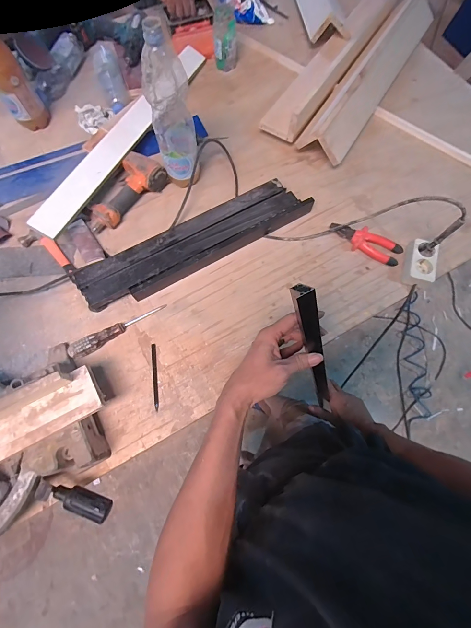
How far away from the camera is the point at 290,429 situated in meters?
0.67

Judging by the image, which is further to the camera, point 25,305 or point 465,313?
point 465,313

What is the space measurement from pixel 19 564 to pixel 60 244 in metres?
1.25

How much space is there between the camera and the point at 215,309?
0.68 m

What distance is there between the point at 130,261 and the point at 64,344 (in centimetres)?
22.4

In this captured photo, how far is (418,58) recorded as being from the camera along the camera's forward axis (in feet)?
2.94

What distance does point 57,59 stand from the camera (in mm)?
821

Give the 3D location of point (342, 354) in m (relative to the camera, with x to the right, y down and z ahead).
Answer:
(0.524, 0.201, 1.491)

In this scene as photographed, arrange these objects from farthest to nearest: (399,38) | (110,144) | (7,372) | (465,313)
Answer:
(465,313), (399,38), (110,144), (7,372)

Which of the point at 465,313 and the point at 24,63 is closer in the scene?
the point at 24,63

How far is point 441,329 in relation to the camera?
4.824 ft

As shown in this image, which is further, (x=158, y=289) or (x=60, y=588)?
(x=60, y=588)

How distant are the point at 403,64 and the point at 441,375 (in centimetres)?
122.4

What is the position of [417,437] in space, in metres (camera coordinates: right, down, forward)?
(0.794, 0.541, 1.330)

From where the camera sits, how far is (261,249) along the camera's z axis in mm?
727

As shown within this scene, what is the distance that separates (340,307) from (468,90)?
0.78 meters

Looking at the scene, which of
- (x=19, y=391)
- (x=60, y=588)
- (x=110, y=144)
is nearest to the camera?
(x=19, y=391)

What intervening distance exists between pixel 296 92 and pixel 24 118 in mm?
690

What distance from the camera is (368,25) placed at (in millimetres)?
880

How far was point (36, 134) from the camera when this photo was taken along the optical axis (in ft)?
2.65

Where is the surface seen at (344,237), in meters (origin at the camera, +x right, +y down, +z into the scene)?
(0.259, -0.184, 0.727)

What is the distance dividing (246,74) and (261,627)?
3.779 feet

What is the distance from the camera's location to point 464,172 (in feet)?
2.57
